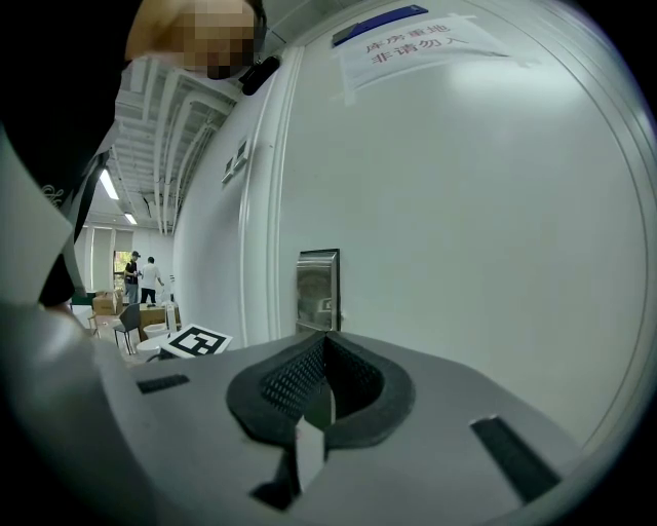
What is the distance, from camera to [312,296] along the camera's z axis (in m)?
0.210

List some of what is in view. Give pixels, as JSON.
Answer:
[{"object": "paper notice", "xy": [416, 44]}]

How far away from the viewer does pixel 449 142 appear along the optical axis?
12.2 cm

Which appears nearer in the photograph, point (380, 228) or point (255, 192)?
point (380, 228)

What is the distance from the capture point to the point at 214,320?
527mm

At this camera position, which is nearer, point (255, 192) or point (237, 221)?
point (255, 192)

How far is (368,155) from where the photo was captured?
181 mm

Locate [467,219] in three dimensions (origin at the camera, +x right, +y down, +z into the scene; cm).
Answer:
(13.3, -3.5, 11.7)

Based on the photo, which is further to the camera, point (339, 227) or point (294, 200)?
point (294, 200)

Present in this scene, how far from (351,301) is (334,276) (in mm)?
38

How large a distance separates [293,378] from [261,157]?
0.400 m

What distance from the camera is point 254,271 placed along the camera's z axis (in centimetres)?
29.0

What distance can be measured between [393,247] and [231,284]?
0.428 metres

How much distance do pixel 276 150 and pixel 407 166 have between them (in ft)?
0.924

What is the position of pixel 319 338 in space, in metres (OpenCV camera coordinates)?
(-0.005, 0.055, 0.096)

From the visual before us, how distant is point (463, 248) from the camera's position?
119mm

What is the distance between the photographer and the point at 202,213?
750mm

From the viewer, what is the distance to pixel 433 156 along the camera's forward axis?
13.3 centimetres
